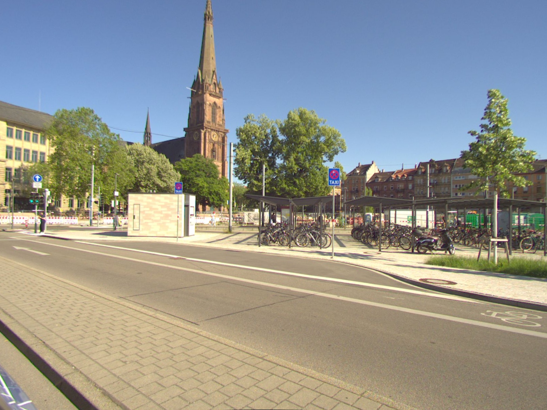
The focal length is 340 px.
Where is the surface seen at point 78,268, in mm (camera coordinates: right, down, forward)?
(-5364, 1690, 9277)

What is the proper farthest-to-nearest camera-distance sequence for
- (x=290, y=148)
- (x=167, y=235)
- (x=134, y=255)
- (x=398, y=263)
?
(x=290, y=148) → (x=167, y=235) → (x=134, y=255) → (x=398, y=263)

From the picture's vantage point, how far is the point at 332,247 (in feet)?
58.8

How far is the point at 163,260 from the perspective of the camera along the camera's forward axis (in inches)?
458

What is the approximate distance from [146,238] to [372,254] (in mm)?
14414

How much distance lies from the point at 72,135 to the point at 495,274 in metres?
68.7

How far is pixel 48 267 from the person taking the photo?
30.6 ft

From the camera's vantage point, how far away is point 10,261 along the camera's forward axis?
973 cm

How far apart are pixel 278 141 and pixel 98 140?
33.3 m

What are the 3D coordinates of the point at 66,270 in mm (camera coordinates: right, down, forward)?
(-5426, 1678, 8843)

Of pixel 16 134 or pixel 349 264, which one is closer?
pixel 349 264

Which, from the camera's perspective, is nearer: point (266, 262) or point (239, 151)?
point (266, 262)

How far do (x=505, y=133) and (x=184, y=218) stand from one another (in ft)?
60.5

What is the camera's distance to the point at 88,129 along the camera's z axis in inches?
2441

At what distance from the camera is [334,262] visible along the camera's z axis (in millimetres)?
11195

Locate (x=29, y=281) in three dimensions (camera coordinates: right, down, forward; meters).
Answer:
(-4.84, 1.46, 6.67)

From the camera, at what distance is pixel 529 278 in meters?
8.95

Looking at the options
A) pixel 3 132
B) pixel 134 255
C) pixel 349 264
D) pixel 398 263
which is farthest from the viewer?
pixel 3 132

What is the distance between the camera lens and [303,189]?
57.4m

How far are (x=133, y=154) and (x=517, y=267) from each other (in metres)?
72.5

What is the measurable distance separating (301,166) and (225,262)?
48784 mm

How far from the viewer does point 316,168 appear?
209 feet
